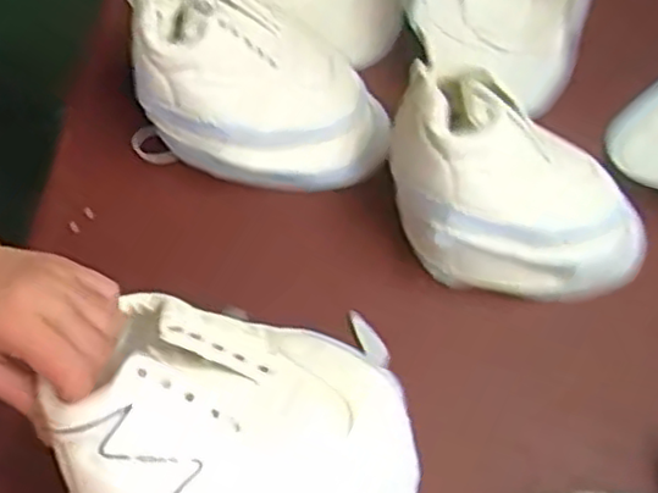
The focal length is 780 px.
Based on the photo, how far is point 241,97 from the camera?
66.0 centimetres

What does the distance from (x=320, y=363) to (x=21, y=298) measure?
17.6 centimetres

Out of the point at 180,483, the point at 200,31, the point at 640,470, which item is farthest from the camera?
the point at 200,31

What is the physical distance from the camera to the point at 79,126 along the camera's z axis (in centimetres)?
72.0

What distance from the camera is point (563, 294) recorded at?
65.4cm

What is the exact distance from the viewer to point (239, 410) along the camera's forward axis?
444mm

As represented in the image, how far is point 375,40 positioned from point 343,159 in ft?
0.524

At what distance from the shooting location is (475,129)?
1.945 feet

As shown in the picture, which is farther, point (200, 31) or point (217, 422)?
point (200, 31)

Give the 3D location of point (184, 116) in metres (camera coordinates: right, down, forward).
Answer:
(-0.122, -0.110, 0.662)

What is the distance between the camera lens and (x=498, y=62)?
0.767 m

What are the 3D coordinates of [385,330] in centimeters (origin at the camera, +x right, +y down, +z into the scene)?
(4.8, 7.1, 66.7)

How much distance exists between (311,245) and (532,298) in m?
0.196

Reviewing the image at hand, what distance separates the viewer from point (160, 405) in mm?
426

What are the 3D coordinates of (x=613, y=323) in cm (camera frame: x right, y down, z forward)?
(23.3, 6.4, 64.2)

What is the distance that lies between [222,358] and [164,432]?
0.192 feet

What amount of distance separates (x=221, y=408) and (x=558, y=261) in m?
0.322

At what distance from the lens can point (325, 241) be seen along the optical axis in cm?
69.6

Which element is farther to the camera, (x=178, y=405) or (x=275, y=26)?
(x=275, y=26)

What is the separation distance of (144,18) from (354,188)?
226mm

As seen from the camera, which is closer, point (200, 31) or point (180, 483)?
point (180, 483)

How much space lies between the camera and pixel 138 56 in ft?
2.188

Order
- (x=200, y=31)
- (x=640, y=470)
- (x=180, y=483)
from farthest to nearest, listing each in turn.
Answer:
(x=200, y=31) → (x=640, y=470) → (x=180, y=483)
